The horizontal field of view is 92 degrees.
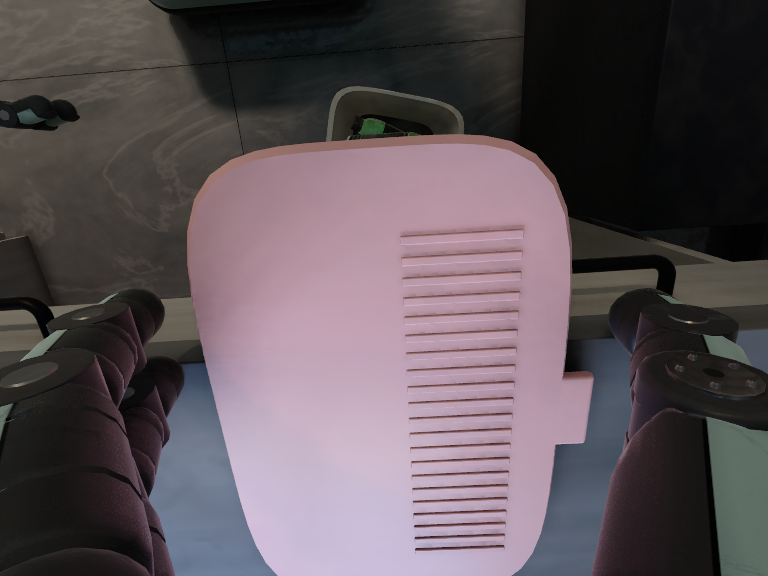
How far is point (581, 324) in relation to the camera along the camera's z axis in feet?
0.584

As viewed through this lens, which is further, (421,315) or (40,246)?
(40,246)

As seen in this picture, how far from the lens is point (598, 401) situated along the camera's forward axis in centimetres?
17.6

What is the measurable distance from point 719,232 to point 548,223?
3.982 feet

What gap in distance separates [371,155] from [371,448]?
0.124 m

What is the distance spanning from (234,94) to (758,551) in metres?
1.069

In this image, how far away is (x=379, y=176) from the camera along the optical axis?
12.9 cm

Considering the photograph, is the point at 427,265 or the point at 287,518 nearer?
the point at 427,265

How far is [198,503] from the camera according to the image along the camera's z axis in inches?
7.81

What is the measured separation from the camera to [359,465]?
0.171 metres

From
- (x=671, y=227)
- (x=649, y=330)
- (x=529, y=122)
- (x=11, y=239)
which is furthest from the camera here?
(x=11, y=239)

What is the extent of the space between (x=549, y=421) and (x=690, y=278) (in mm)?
229

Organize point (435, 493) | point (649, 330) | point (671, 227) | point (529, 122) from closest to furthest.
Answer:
point (649, 330)
point (435, 493)
point (671, 227)
point (529, 122)

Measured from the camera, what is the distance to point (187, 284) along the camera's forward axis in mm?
1058

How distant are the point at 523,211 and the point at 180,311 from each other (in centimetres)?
28.6

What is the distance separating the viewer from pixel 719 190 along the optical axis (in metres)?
0.481

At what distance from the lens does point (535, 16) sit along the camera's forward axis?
0.785m

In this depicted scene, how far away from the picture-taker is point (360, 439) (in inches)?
6.52

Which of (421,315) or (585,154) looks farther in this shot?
(585,154)

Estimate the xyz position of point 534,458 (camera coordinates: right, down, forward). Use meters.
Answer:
(0.069, 0.078, 0.169)

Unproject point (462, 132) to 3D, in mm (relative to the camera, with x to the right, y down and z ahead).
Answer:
(136, -270, 645)

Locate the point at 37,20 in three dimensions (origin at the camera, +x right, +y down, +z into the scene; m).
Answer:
(-0.795, -0.613, 0.851)

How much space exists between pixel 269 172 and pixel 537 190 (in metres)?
0.094
